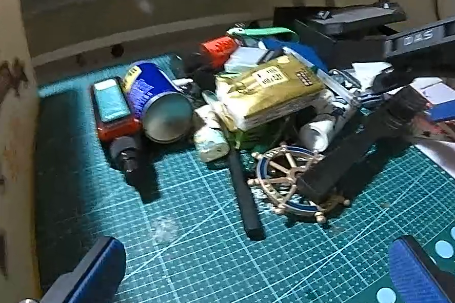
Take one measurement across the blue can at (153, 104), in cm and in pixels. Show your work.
Real size ~ 3.8 cm
Endpoints: (138, 119), (174, 85)
Apparent size = sqrt((174 - 138)**2 + (119 - 85)**2) = 50 px
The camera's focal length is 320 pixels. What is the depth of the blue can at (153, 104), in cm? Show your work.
Depth = focal length * real size / apparent size = 320 * 3.8 / 50 = 24.3 cm
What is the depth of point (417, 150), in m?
0.267
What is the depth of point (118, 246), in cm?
10.2
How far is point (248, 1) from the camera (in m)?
0.491
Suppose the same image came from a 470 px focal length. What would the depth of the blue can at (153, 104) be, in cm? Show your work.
Depth = focal length * real size / apparent size = 470 * 3.8 / 50 = 35.7 cm
